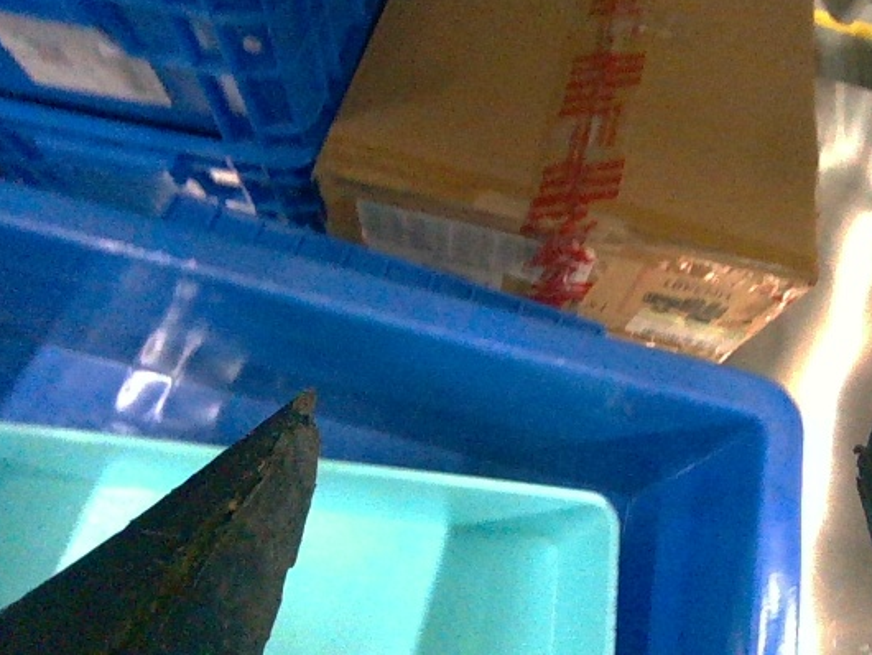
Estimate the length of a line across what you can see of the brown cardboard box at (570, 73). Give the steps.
True span ≈ 36.6 cm
Edges: (386, 9), (816, 160)
Span in pixels = √((816 - 386)² + (160 - 9)²) = 456 px
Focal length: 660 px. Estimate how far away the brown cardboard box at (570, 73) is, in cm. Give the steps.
Depth = focal length × true span / span in pixels = 660 × 36.6 / 456 = 53.0 cm
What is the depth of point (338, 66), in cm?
48.1
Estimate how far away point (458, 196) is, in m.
0.466
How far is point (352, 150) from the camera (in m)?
0.466
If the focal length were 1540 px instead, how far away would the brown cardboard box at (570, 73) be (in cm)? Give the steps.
Depth = focal length × true span / span in pixels = 1540 × 36.6 / 456 = 123.6 cm
